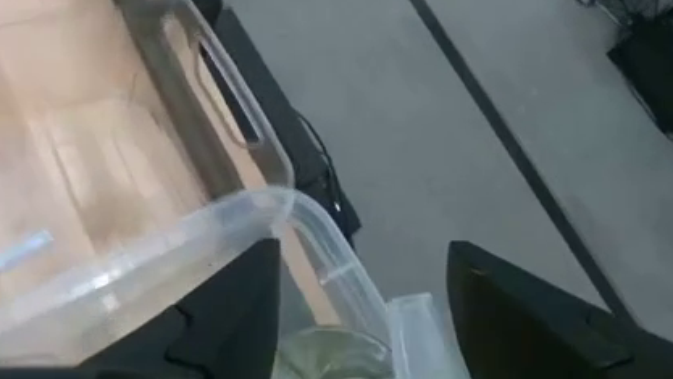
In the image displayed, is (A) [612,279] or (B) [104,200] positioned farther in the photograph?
(A) [612,279]

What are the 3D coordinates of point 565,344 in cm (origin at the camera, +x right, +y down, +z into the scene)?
(2.9, 1.9, 6.7)

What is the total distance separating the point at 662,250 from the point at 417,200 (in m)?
1.076

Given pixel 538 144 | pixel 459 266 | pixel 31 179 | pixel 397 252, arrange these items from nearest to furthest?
pixel 459 266 → pixel 31 179 → pixel 397 252 → pixel 538 144

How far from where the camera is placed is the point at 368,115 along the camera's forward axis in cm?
170.3

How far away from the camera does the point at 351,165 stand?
5.233 ft

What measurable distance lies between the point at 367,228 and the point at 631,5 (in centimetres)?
204.6

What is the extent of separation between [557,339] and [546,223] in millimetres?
1903

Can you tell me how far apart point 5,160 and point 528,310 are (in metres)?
0.354

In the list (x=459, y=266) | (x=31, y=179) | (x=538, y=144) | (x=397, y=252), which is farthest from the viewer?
(x=538, y=144)

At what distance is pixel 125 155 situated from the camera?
1.208 feet

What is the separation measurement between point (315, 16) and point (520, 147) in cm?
87.9

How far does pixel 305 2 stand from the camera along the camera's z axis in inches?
70.88

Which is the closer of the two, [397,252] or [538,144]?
[397,252]

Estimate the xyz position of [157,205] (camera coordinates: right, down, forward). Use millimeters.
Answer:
(-127, 11, 364)

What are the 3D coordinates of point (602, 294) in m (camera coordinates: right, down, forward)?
(0.894, 0.352, 1.811)

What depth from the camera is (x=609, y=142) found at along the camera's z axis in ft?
7.169

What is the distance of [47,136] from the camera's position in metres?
0.348

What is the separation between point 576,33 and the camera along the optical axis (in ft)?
8.005

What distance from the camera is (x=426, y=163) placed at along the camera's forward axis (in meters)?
1.727

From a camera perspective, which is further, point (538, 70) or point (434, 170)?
point (538, 70)

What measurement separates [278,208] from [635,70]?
8.690 ft

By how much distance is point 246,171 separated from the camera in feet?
1.245
